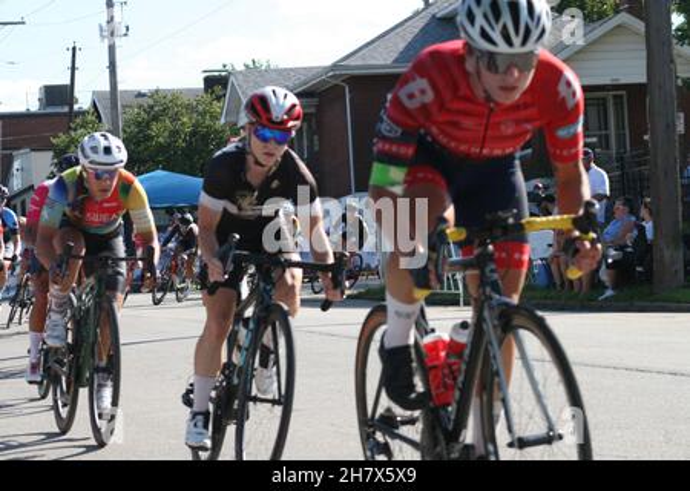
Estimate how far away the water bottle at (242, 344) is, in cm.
642.6
